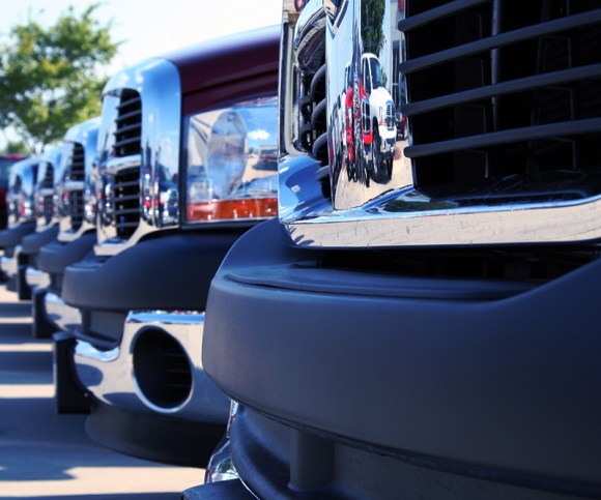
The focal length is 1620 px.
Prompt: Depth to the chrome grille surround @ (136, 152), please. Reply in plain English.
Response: Estimated at 435 cm.

